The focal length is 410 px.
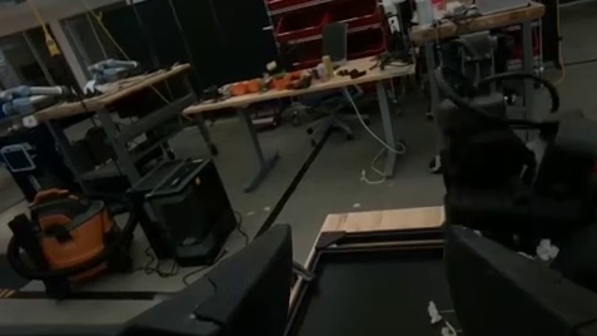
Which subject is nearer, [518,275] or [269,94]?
[518,275]

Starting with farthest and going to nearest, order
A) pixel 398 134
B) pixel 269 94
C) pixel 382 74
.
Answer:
pixel 398 134 > pixel 269 94 > pixel 382 74

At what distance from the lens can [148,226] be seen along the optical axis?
107.81 inches

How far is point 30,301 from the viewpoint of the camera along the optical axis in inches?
110.69

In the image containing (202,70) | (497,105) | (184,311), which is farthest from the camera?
(202,70)

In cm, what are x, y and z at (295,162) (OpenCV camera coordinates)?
(-1.5, -5.1, 382.6)

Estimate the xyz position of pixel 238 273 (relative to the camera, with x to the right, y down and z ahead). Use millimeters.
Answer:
(-11, 20, 76)

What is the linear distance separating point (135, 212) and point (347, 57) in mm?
2283

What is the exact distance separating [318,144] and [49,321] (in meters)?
2.527

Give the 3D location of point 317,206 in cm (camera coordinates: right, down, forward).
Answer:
(14.3, 27.9, 295.9)

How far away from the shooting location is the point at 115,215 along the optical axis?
9.945ft

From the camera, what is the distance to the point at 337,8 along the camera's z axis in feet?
13.457

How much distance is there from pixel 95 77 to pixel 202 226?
2.543 meters

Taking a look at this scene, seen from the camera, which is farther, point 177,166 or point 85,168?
point 85,168

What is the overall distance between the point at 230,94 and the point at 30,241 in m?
1.674

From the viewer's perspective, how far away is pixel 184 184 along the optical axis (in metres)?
2.531

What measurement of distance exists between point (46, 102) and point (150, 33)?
1785 mm

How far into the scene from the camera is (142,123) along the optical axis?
3.699 m

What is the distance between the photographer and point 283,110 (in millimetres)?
5310

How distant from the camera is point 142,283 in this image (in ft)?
8.744

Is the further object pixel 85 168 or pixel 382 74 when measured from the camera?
pixel 85 168

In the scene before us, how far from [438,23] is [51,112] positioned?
3.127m

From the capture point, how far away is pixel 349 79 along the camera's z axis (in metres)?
2.832
